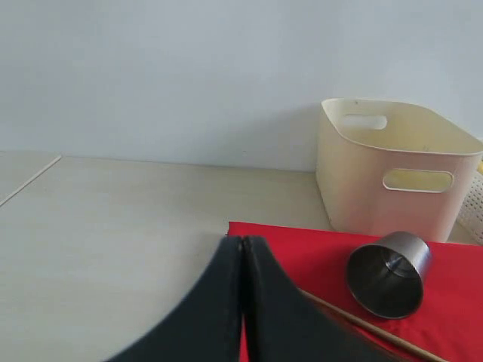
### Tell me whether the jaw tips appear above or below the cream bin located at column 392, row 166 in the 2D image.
below

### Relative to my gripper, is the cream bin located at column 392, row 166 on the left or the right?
right

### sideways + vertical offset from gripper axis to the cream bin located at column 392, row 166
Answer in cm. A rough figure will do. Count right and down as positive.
(17, 8)

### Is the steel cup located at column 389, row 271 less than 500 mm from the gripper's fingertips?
yes

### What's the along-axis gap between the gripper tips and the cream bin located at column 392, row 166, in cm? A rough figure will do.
30

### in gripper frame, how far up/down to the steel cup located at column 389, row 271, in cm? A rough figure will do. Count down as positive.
19

